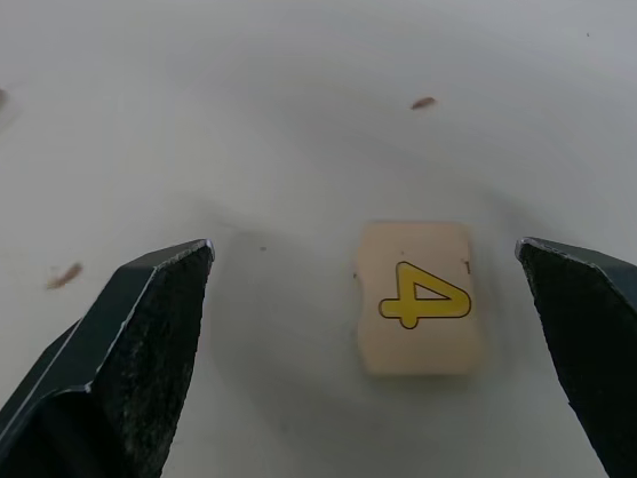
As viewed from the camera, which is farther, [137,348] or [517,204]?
[517,204]

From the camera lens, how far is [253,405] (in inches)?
3.79

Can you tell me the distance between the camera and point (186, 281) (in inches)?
3.39

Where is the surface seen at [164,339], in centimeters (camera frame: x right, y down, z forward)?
(-2.5, 1.6, 7.3)

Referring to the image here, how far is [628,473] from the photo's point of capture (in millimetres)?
66

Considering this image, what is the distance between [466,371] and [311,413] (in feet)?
0.114

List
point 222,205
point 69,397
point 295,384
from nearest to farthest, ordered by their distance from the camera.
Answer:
point 69,397, point 295,384, point 222,205

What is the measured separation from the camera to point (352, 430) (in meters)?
0.094

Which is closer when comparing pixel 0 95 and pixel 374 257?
pixel 374 257

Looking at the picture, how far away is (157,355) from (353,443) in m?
0.046

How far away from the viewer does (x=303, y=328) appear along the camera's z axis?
10.4 centimetres

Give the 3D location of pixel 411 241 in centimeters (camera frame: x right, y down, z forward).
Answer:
(2.3, 0.1, 11.2)

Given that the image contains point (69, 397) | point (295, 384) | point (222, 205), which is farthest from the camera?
point (222, 205)

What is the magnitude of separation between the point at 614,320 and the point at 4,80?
175 mm

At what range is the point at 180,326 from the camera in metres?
0.080

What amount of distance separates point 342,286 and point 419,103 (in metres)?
0.063

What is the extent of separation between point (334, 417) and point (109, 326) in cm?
5.3

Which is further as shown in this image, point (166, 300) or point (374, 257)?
point (374, 257)

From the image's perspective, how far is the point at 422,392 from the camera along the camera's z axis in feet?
0.317

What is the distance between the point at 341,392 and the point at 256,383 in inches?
0.73

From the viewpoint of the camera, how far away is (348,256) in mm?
111

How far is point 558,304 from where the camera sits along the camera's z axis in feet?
0.276

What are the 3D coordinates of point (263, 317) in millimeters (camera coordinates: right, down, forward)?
(-13, 18, 106)
